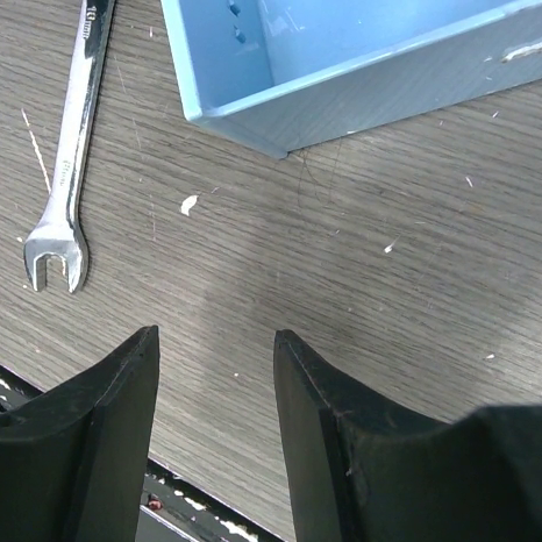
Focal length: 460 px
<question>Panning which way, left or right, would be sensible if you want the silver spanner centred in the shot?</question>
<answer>left</answer>
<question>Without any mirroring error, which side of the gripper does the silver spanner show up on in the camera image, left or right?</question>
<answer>left</answer>
